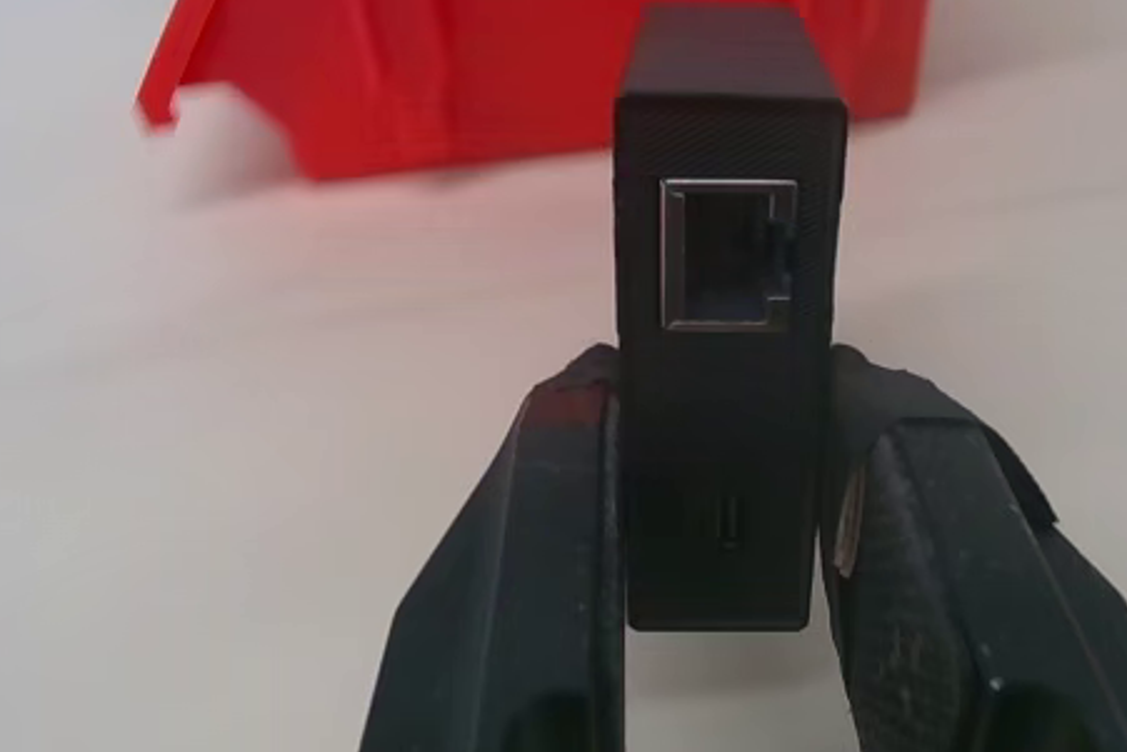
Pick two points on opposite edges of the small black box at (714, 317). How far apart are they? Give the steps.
Physical size ≈ 1.8 cm
Endpoints: (618, 317), (830, 317)
Size in pixels = 830 - 618 = 212 px
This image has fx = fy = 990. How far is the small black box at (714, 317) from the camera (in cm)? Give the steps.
Distance = focal length · physical size / size in pixels = 990 · 1.8 / 212 = 8.4 cm
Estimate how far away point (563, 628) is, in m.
0.06
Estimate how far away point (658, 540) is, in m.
0.09
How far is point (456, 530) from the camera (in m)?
0.07
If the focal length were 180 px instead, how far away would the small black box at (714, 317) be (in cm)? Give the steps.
Distance = focal length · physical size / size in pixels = 180 · 1.8 / 212 = 1.5 cm
